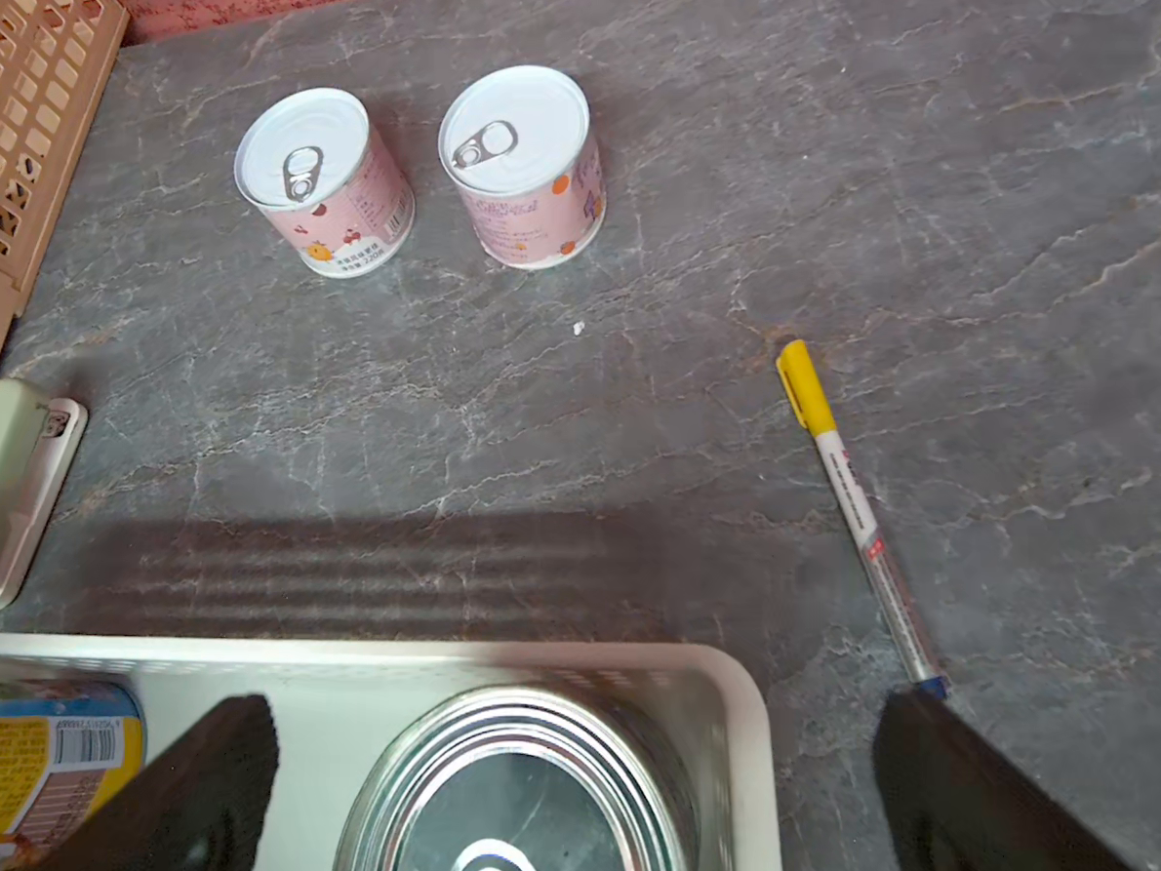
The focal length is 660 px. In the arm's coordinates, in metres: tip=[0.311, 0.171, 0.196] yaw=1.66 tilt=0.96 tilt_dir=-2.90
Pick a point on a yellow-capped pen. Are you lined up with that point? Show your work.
Yellow-capped pen: at (793, 362)
Where the gripper would land if lowered straight down: (632, 735)
Gap right in the picture ≈ 0.066 m
Gap up in the picture ≈ 0.139 m
Picture right, in the arm's axes = (cos(yaw), sin(yaw)) = (cos(1.66), sin(1.66)) = (-0.089, 0.996)
Picture up, in the arm's axes = (-sin(yaw), cos(yaw)) = (-0.996, -0.089)
Move = gap right * picture right + gap up * picture up = 0.066 * (-0.089, 0.996) + 0.139 * (-0.996, -0.089) = (-0.144, 0.053) m
Goal = tip + move = (0.311, 0.171) + (-0.144, 0.053) = (0.167, 0.224) m
Length of the move = sqrt((-0.144)^2 + 0.053^2) = 0.153 m
Lined up (within 0.02 m)? 0.153 >= 0.02, so no
